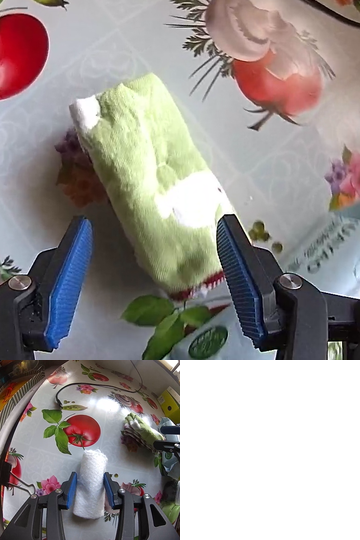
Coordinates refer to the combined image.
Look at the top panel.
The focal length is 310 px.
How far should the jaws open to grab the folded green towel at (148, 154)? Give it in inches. 2.0 inches
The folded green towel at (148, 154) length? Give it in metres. 0.101 metres
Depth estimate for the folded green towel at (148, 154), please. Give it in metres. 0.140 metres
